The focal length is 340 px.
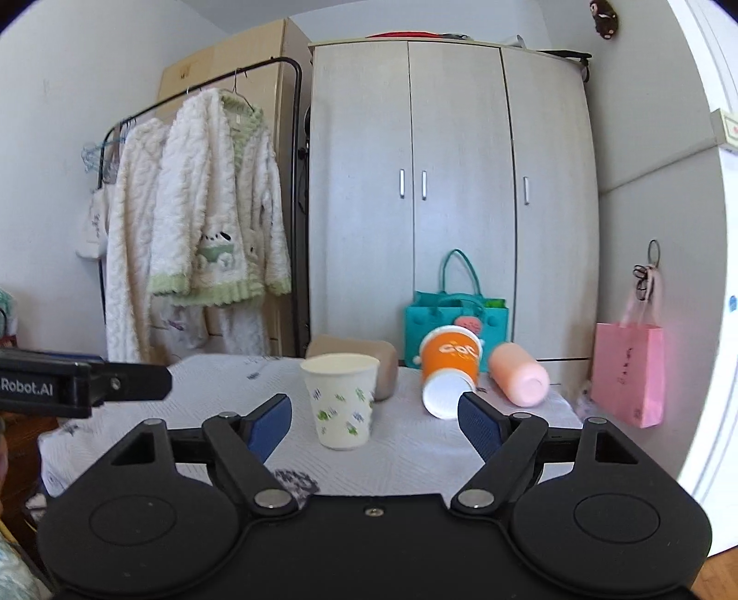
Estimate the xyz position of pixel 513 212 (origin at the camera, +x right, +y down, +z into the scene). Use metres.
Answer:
(0.468, -0.365, 1.038)

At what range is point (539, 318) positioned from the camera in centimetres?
109.5

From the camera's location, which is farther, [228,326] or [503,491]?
[228,326]

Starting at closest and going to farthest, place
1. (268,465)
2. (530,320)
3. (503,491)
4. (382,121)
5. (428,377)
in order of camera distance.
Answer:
1. (503,491)
2. (268,465)
3. (428,377)
4. (382,121)
5. (530,320)

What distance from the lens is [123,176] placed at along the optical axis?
76.4 centimetres

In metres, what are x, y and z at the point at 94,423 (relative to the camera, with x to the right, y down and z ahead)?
(-0.327, 0.119, 0.291)

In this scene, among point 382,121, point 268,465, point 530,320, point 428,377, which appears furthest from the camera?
point 530,320

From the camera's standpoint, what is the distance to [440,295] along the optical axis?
3.407ft

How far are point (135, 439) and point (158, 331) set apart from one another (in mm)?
1629

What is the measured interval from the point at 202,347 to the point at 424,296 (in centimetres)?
97.7

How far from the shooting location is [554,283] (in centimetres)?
106.9

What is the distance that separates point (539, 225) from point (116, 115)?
1.856 m

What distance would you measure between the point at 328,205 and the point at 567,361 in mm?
1010

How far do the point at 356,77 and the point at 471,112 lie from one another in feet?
1.380

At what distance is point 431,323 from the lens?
0.929m

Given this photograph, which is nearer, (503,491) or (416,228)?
(503,491)

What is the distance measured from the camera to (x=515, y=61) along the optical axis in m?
0.916

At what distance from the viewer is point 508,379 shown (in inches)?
15.43

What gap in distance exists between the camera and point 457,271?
108.1 cm

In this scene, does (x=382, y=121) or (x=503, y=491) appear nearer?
(x=503, y=491)

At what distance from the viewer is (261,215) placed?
40.53 inches

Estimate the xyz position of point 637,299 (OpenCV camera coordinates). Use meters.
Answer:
(0.747, -0.063, 0.758)

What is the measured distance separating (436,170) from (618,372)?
84.7 cm
